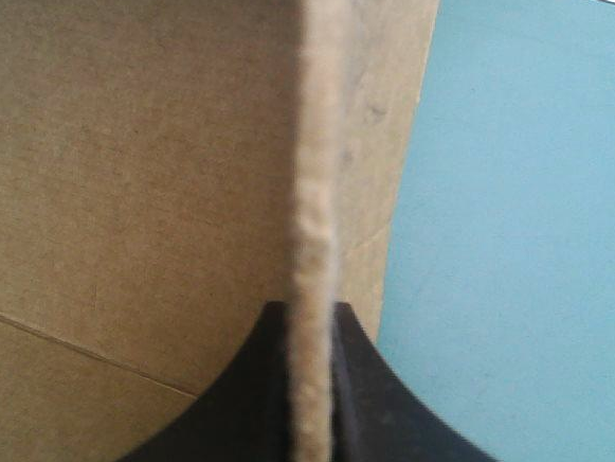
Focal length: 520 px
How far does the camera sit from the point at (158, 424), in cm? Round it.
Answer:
18 centimetres
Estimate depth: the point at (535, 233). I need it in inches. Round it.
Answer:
15 inches
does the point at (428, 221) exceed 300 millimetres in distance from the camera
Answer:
yes
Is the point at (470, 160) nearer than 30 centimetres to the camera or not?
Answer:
no
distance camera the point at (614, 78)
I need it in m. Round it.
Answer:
0.40 metres
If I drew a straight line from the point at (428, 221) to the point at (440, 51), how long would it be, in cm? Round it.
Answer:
15 centimetres
